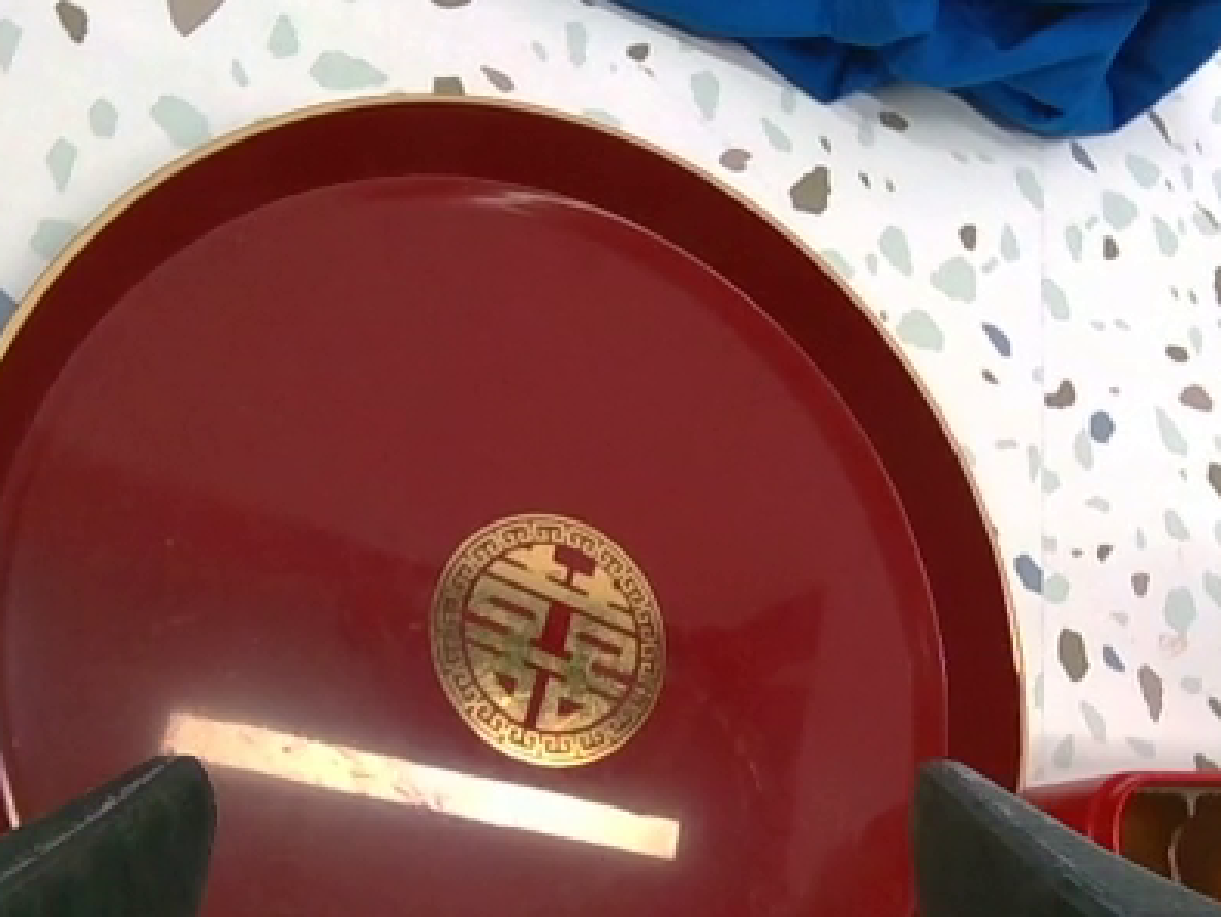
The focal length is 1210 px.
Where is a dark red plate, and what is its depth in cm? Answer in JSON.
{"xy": [435, 472], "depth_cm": 32.9}
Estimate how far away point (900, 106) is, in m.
0.46
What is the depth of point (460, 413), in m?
0.34
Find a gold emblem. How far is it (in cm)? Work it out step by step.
Pixel: (546, 614)
Opposite edges: (548, 515), (548, 763)
Apparent size = 763 - 515 = 248 px
Actual size ≈ 6.9 cm
Distance = focal length × actual size / apparent size = 1210 × 6.9 / 248 = 33.7 cm
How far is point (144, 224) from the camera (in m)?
0.29
